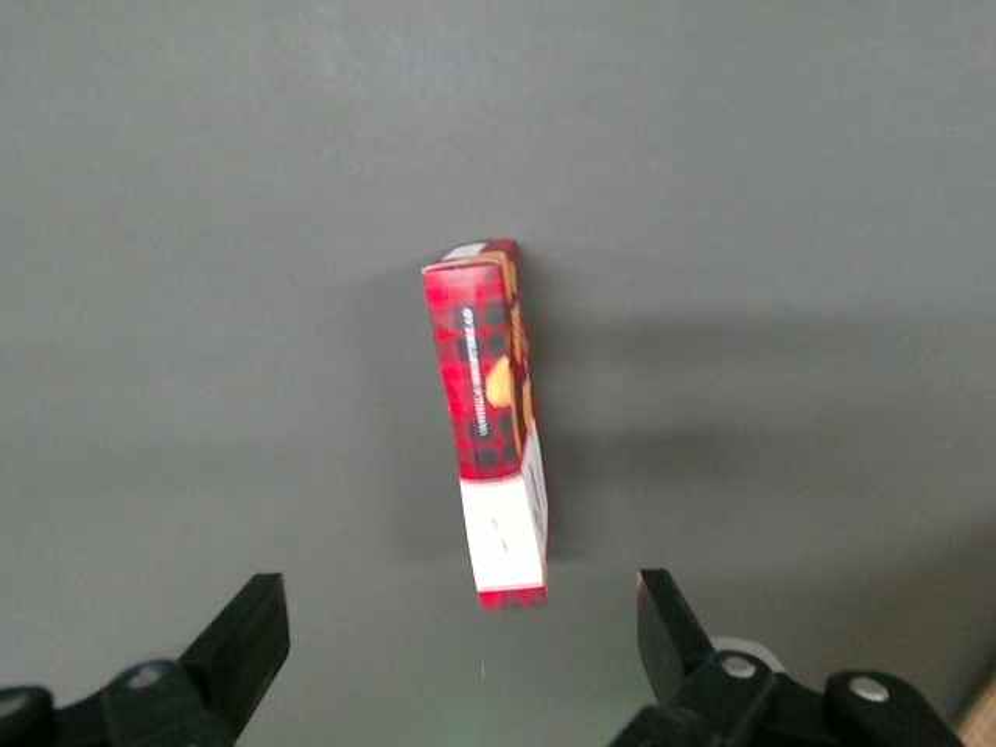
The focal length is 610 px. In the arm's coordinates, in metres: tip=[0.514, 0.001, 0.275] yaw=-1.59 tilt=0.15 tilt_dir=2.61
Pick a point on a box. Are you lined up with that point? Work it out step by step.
Box: pixel (495, 419)
Where the gripper would land: (500, 392)
Error right in the image ≈ -0.003 m
Error up in the image ≈ -0.015 m
Image right, in the arm's axes = (cos(yaw), sin(yaw)) = (cos(-1.59), sin(-1.59)) = (-0.019, -1.000)
Image up, in the arm's axes = (-sin(yaw), cos(yaw)) = (1.000, -0.019)
Move = error right * image right + error up * image up = -0.003 * (-0.019, -1.000) + (-0.015) * (1.000, -0.019) = (-0.015, 0.003) m
Target = tip + move = (0.514, 0.001) + (-0.015, 0.003) = (0.499, 0.004) m
Length of the move = sqrt((-0.015)^2 + 0.003^2) = 0.015 m
Lined up (within 0.02 m)? 0.015 < 0.02, so yes
